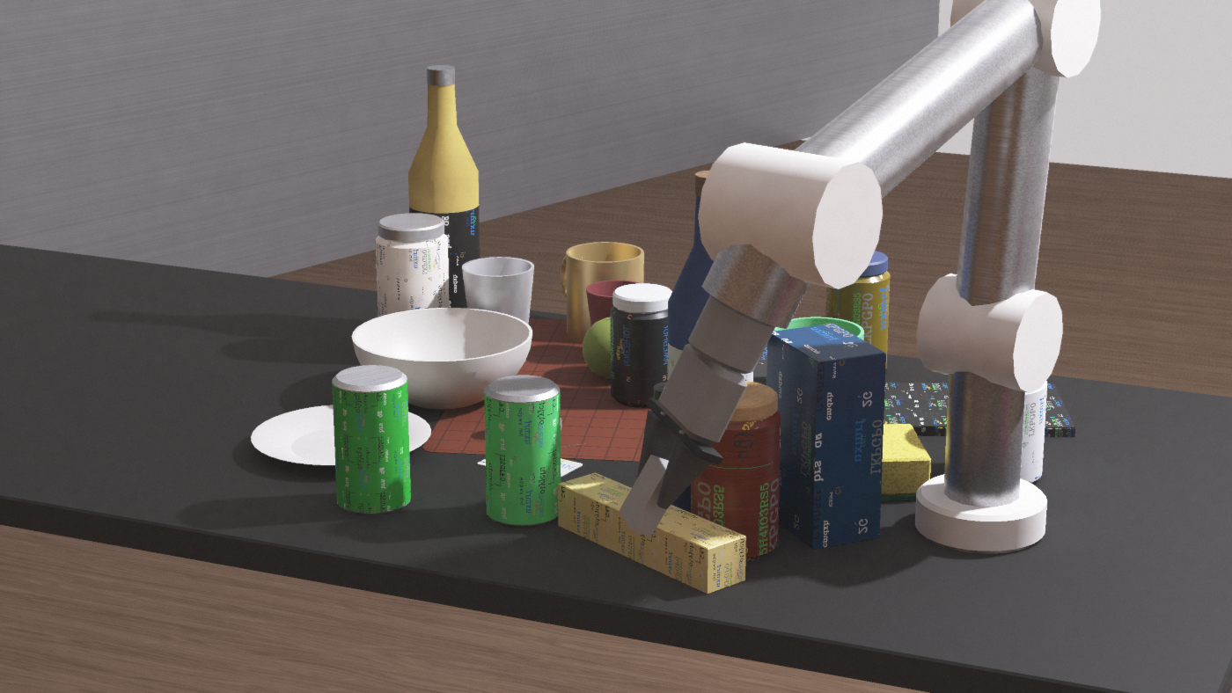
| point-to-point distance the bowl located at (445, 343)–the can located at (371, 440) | 1.3 ft |
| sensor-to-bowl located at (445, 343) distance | 7.9 ft |
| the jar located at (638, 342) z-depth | 7.5 ft |
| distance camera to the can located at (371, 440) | 6.6 ft |
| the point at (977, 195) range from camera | 6.2 ft |
